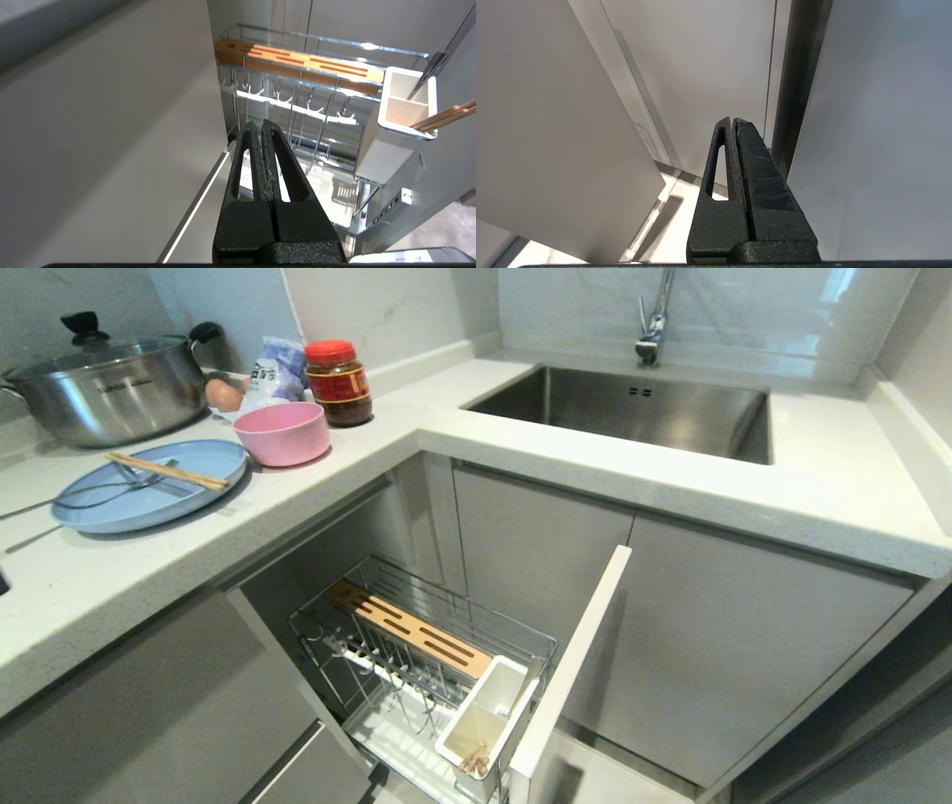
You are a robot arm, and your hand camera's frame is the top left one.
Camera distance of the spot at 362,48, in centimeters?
60.0
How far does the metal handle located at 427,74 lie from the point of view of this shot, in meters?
0.425
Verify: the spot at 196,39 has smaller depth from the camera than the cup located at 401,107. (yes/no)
Yes.
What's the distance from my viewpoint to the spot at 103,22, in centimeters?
17.7
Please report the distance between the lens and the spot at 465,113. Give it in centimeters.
29.8
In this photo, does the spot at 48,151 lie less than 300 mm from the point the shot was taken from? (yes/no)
Yes.
